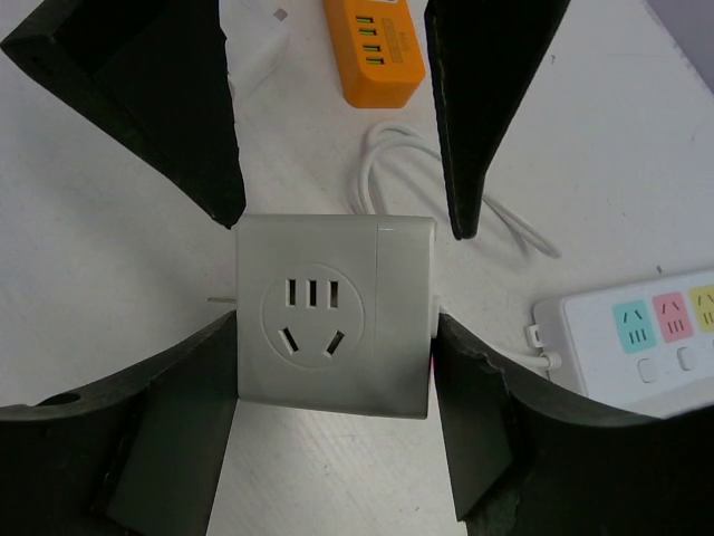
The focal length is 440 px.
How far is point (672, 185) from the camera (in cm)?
40.3
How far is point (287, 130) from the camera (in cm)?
28.2
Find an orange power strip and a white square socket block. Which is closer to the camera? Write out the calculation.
Orange power strip: at (380, 64), depth ≈ 28.2 cm
White square socket block: at (338, 312), depth ≈ 12.3 cm
Comparison: 12.3 < 28.2
Closer to the camera: white square socket block
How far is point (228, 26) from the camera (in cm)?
25.0
